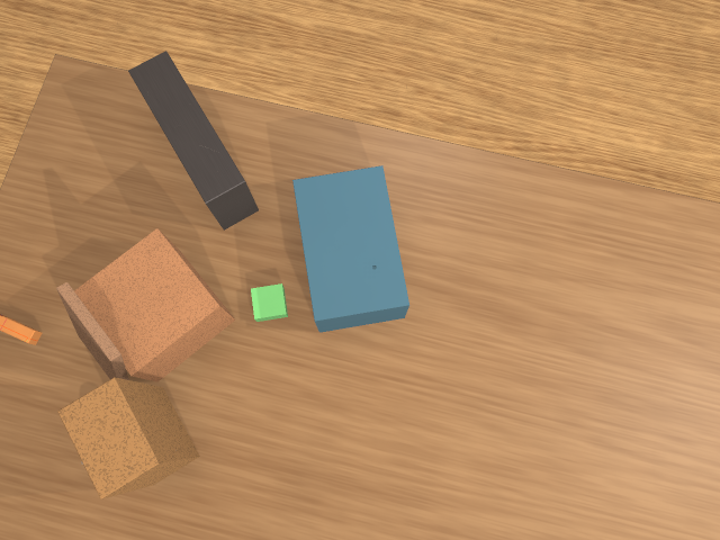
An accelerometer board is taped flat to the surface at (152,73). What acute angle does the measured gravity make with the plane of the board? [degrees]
90°

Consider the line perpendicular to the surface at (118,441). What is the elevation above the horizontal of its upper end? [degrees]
90°

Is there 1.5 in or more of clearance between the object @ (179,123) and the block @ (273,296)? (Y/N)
Y

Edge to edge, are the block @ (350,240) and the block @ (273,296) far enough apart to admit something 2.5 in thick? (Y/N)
N

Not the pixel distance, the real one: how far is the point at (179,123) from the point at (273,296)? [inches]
7.8 in

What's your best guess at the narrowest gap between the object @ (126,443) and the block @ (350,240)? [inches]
6.5 in

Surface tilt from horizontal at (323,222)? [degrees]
0°

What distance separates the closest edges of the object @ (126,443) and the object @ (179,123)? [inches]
7.0 in

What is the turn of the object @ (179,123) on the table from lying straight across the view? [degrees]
59°

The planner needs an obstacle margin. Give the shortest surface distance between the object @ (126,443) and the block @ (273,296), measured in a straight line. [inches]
4.6 in

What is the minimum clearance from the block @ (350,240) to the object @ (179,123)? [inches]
1.8 in

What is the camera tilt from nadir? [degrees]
14°

